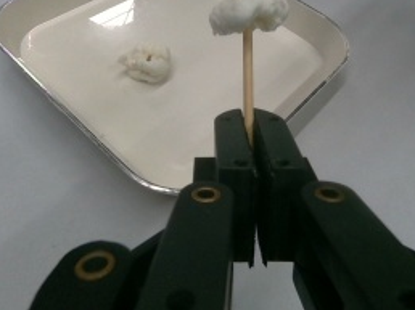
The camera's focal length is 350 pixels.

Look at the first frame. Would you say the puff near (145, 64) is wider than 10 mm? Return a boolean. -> true
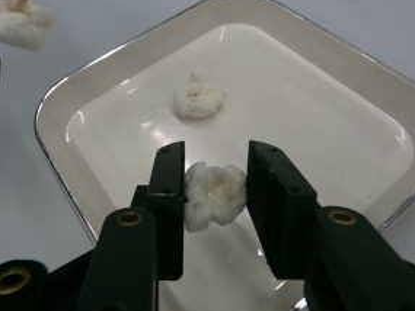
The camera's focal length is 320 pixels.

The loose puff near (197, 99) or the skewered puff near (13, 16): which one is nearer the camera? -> Going with the skewered puff.
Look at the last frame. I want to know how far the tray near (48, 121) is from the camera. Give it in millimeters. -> The camera is 162 mm from the tray near (48, 121).
